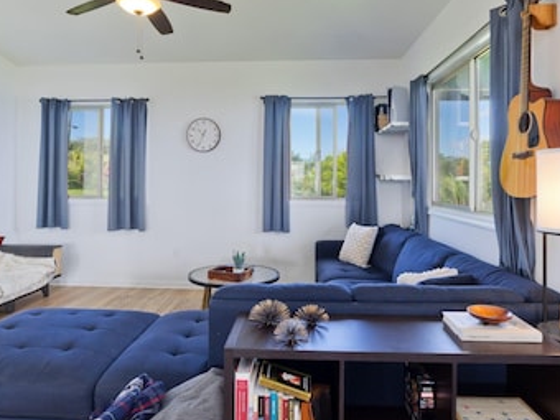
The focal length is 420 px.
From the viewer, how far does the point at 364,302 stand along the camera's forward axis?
169 cm

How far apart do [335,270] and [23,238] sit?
375 centimetres

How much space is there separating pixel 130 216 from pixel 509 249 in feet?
12.8

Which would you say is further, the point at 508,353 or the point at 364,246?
the point at 364,246

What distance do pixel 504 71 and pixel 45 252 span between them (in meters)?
4.41

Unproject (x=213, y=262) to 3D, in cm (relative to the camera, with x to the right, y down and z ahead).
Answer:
(-76, 58, 483)

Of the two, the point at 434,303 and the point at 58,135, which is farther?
the point at 58,135

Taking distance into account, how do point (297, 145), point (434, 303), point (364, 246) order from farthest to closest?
point (297, 145), point (364, 246), point (434, 303)

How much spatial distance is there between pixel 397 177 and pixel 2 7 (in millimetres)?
4092

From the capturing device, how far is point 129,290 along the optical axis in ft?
15.5

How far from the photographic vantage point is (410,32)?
383cm

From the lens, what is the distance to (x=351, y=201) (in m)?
4.58

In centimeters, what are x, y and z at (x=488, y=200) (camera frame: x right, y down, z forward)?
(138, -8, 280)

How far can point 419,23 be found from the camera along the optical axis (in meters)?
3.64

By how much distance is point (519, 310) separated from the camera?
66.3 inches

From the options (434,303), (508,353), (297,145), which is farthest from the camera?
(297,145)

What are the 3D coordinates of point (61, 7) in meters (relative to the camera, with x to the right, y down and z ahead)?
(-1.96, -1.83, 3.67)

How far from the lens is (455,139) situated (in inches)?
134

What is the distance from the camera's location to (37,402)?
1731 mm

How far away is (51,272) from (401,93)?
3.93 m

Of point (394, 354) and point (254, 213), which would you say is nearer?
point (394, 354)

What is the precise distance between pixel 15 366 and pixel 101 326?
0.52 meters

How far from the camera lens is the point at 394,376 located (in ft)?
5.38
